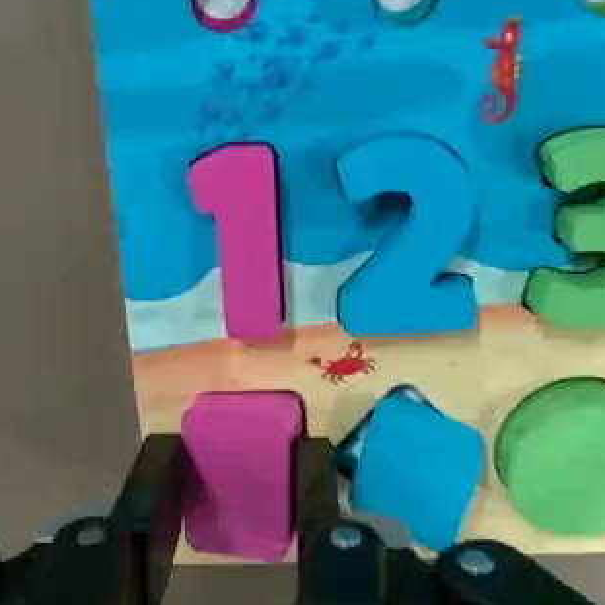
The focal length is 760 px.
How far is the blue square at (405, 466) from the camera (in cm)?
16.6
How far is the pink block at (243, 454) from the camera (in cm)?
16.2
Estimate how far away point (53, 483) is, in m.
0.18
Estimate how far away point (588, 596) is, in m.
0.18
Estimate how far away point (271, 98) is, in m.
0.15
